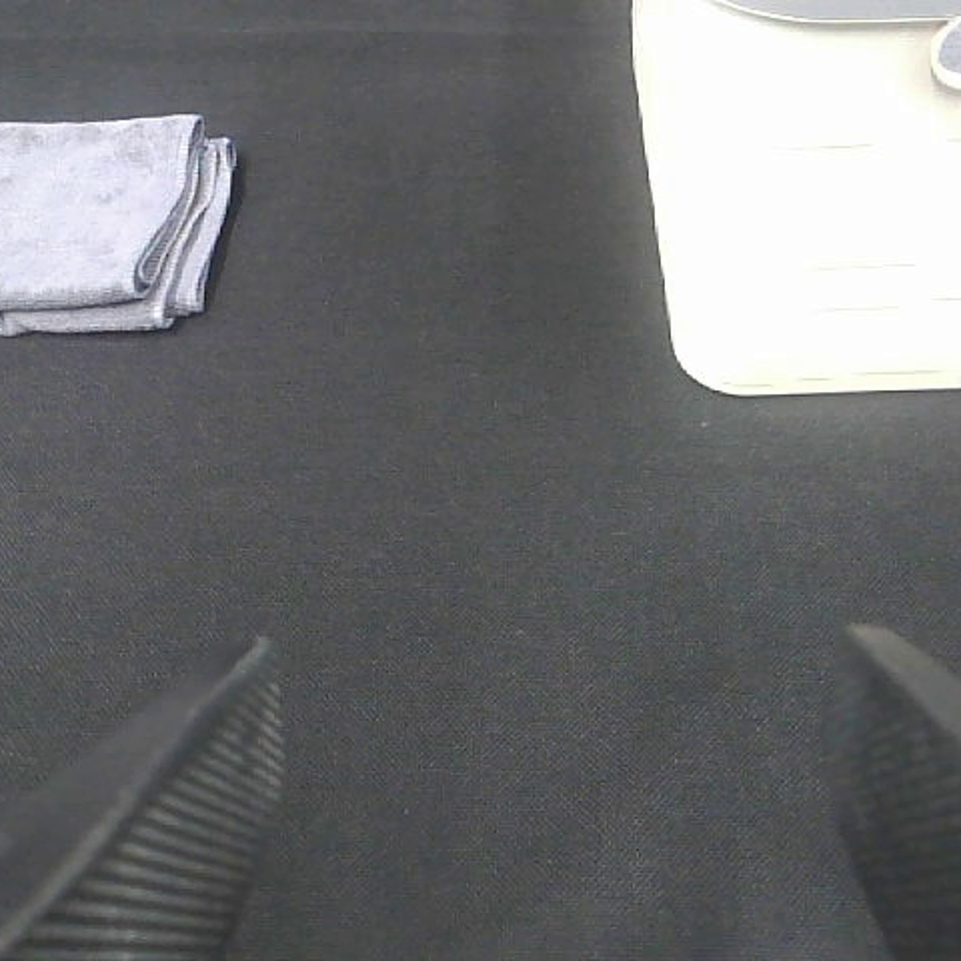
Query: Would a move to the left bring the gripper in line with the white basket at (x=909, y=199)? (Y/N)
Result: N
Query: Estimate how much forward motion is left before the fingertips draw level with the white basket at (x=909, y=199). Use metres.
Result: 0.273 metres
